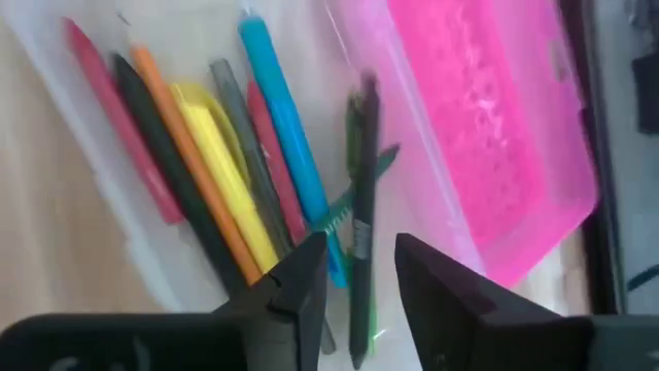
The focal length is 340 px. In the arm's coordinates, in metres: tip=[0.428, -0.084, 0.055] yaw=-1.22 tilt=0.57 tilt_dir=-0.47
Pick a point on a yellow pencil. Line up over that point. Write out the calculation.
Yellow pencil: pixel (193, 103)
Where the gripper would land: (304, 228)
Gap right in the image ≈ -0.048 m
Gap up in the image ≈ 0.054 m
Image right, in the arm's axes = (cos(yaw), sin(yaw)) = (cos(-1.22), sin(-1.22)) = (0.344, -0.939)
Image up, in the arm's axes = (-sin(yaw), cos(yaw)) = (0.939, 0.344)
Move = gap right · image right + gap up · image up = -0.048 · (0.344, -0.939) + 0.054 · (0.939, 0.344) = (0.034, 0.064) m
Target = tip + move = (0.428, -0.084) + (0.034, 0.064) = (0.462, -0.020) m
Length of the move = √(0.034² + 0.064²) = 0.072 m
Lined up already (within 0.02 m)? 0.072 ≥ 0.02, so no
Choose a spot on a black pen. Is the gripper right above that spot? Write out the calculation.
Black pen: pixel (367, 120)
Where the gripper would land: (304, 228)
Gap right in the image ≈ 0.034 m
Gap up in the image ≈ 0.054 m
Image right, in the arm's axes = (cos(yaw), sin(yaw)) = (cos(-1.22), sin(-1.22)) = (0.344, -0.939)
Image up, in the arm's axes = (-sin(yaw), cos(yaw)) = (0.939, 0.344)
Move = gap right · image right + gap up · image up = 0.034 · (0.344, -0.939) + 0.054 · (0.939, 0.344) = (0.062, -0.013) m
Target = tip + move = (0.428, -0.084) + (0.062, -0.013) = (0.490, -0.097) m
Length of the move = √(0.062² + (-0.013)²) = 0.063 m
Lined up (within 0.02 m)? 0.063 ≥ 0.02, so no
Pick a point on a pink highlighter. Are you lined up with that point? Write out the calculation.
Pink highlighter: pixel (80, 45)
Where the gripper would land: (304, 228)
Gap right in the image ≈ -0.088 m
Gap up in the image ≈ 0.073 m
Image right, in the arm's axes = (cos(yaw), sin(yaw)) = (cos(-1.22), sin(-1.22)) = (0.344, -0.939)
Image up, in the arm's axes = (-sin(yaw), cos(yaw)) = (0.939, 0.344)
Move = gap right · image right + gap up · image up = -0.088 · (0.344, -0.939) + 0.073 · (0.939, 0.344) = (0.038, 0.108) m
Target = tip + move = (0.428, -0.084) + (0.038, 0.108) = (0.466, 0.024) m
Length of the move = √(0.038² + 0.108²) = 0.114 m
Lined up (within 0.02 m)? 0.114 ≥ 0.02, so no
